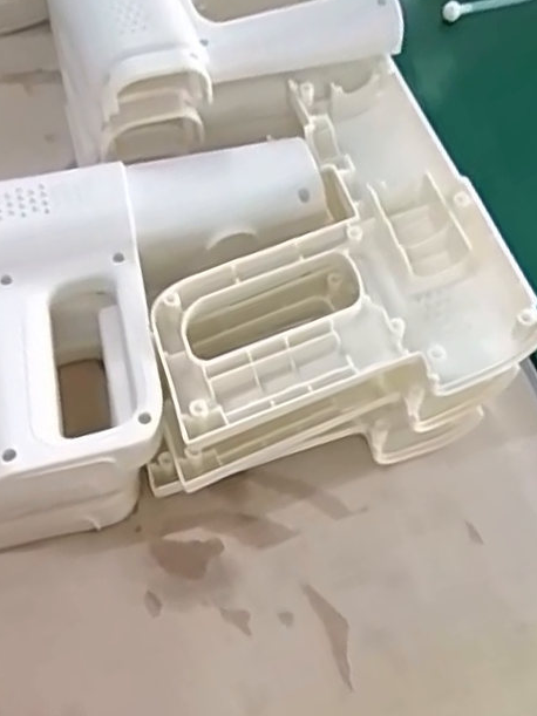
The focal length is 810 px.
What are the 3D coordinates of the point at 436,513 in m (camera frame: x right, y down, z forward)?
(0.091, 0.086, 0.441)

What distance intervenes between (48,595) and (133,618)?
0.044m

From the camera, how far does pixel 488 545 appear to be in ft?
1.422

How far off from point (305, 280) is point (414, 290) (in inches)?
2.30

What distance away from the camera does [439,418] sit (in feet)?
1.402

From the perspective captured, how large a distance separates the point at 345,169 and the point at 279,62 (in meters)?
0.081

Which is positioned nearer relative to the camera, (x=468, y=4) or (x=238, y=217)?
(x=238, y=217)

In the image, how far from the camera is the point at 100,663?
0.389 m

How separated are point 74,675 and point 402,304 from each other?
0.827 ft

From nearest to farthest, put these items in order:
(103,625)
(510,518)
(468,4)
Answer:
1. (103,625)
2. (510,518)
3. (468,4)

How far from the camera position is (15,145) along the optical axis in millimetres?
577

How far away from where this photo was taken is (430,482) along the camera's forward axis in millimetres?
448

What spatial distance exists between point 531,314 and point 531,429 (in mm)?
95

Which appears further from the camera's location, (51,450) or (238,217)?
(238,217)

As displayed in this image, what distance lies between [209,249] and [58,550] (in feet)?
0.592

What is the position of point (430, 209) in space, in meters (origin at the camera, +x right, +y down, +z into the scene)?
(0.088, -0.080, 0.450)

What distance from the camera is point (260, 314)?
441 mm

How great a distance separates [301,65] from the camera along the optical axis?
1.573 ft

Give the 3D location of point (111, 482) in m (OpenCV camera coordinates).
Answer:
(-0.077, 0.062, 0.394)

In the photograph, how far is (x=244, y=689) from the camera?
0.389 metres

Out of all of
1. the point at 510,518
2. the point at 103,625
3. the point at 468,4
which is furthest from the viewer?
the point at 468,4

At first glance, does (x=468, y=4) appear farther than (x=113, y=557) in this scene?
Yes

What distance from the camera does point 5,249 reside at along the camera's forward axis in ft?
1.359
